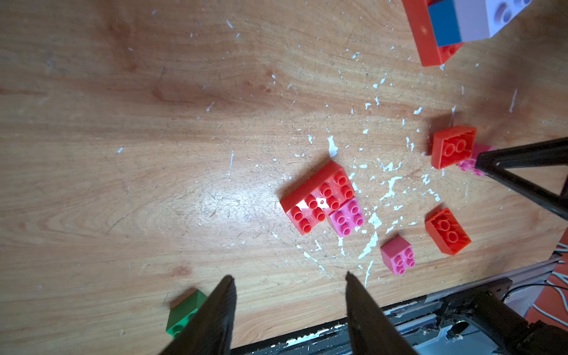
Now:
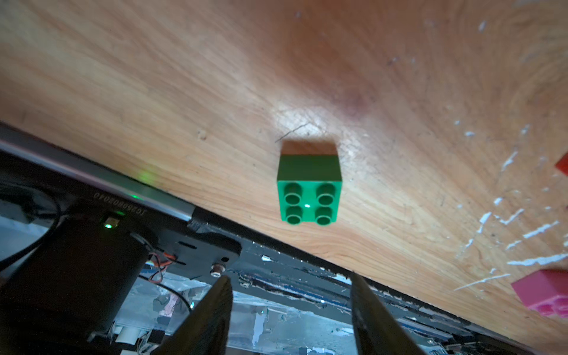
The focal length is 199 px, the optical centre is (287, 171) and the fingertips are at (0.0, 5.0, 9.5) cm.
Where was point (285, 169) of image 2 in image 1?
[173, 316]
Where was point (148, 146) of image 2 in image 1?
out of view
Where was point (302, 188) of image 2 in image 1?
[182, 323]
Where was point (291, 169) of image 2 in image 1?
[176, 314]
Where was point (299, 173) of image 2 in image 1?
[180, 314]
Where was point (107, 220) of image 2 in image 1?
out of view
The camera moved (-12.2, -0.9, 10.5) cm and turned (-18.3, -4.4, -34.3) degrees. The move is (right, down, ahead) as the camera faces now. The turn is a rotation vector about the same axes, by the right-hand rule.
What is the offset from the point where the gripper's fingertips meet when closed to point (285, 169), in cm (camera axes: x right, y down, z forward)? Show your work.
In image 1: (173, 316)
Lens distortion: small
Corrected for the turn = (173, 316) rotated by (18.3, 4.4, 34.3) degrees = (167, 166)
Parallax in x = 167 - 285 = -118 px
Pixels from centre = 167 - 287 = -120 px
Depth = (focal length * move right - pixels from centre * move ahead) / parallax = (199 * (-12.2) - (-120) * 10.5) / (-118) = (-2427.8 - (-1260)) / (-118) = -1167.8 / (-118) = 9.9 cm
Right of the camera = (x - centre x) * depth / focal length = (285 - 287) * 9.9 / 199 = -0.1 cm
Down from the camera = (y - centre y) * depth / focal length = (169 - 171) * 9.9 / 199 = -0.1 cm
From the fingertips = (right, down, depth) - fingertips = (-0.1, -0.1, 9.9) - (0.0, 5.0, 9.5) = (-0.1, -5.1, 0.4) cm
Is that point where the fingertips would close? no
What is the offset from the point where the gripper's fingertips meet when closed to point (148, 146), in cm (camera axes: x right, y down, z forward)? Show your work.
In image 1: out of view, so can't triangulate
Depth by eye ≈ 11.1 cm
Right of the camera = (x - centre x) * depth / focal length = (148 - 287) * 11.1 / 199 = -7.8 cm
Down from the camera = (y - centre y) * depth / focal length = (146 - 171) * 11.1 / 199 = -1.4 cm
From the fingertips = (right, down, depth) - fingertips = (-7.8, -1.4, 11.1) - (0.0, 5.0, 9.5) = (-7.8, -6.4, 1.6) cm
Is that point where the fingertips would close? no
